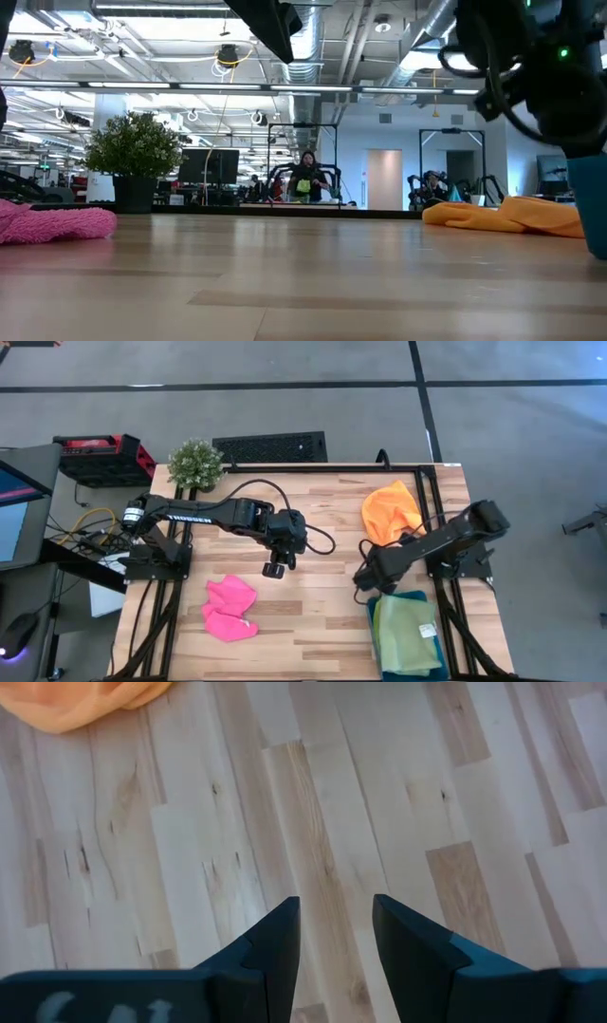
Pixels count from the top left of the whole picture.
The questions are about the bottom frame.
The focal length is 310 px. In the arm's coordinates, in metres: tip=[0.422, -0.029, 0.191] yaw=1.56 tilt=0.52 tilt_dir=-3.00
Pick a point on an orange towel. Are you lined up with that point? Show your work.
Orange towel: pixel (82, 703)
Going straight down, the gripper lands at: (334, 907)
Offset right in the image ≈ -0.253 m
Offset up in the image ≈ 0.206 m
Image right, in the arm's axes = (cos(yaw), sin(yaw)) = (cos(1.56), sin(1.56)) = (0.011, 1.000)
Image up, in the arm's axes = (-sin(yaw), cos(yaw)) = (-1.000, 0.011)
Move = offset right × image right + offset up × image up = -0.253 × (0.011, 1.000) + 0.206 × (-1.000, 0.011) = (-0.209, -0.251) m
Target = tip + move = (0.422, -0.029) + (-0.209, -0.251) = (0.213, -0.280) m
Distance to move = √((-0.209)² + (-0.251)²) = 0.327 m
Lined up (within 0.02 m)? 0.327 ≥ 0.02, so no
